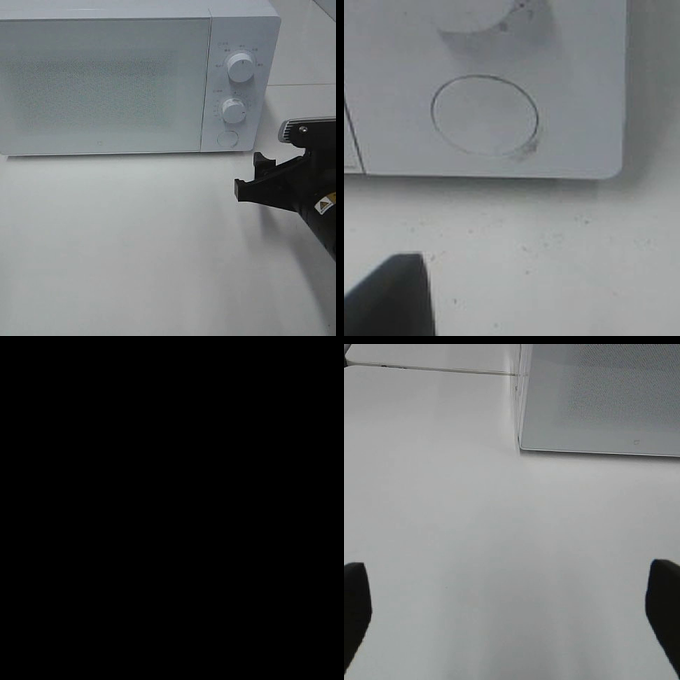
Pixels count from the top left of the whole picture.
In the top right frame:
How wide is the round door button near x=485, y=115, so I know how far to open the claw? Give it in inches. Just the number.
1.4

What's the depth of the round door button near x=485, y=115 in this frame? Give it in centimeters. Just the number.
24.9

